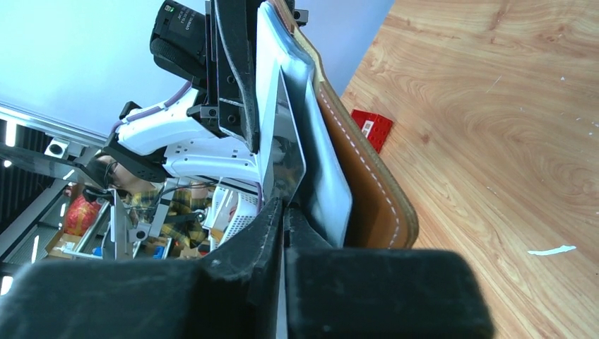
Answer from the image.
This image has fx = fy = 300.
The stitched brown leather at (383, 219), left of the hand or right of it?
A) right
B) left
A) right
